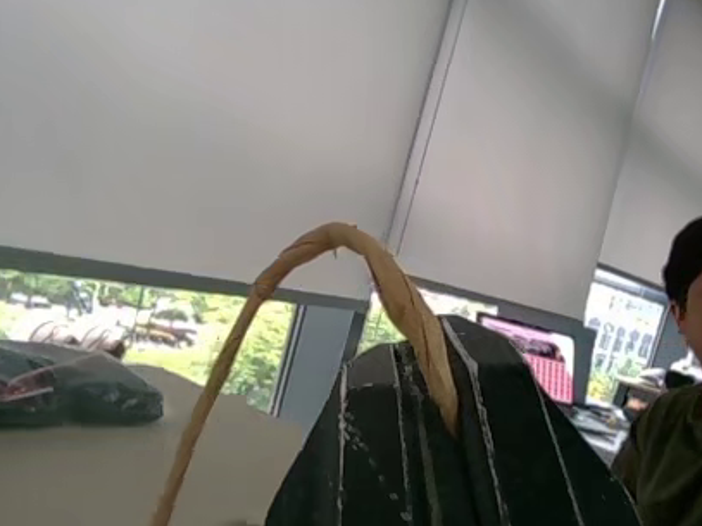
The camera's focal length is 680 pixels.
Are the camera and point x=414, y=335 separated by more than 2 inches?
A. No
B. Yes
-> B. Yes
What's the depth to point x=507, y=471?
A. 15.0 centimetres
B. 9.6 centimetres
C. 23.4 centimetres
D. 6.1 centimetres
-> D. 6.1 centimetres
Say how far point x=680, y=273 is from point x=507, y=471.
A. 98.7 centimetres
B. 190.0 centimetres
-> A. 98.7 centimetres
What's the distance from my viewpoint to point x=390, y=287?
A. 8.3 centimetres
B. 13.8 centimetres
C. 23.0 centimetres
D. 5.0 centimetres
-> A. 8.3 centimetres
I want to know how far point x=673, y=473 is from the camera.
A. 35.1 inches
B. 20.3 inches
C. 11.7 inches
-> A. 35.1 inches
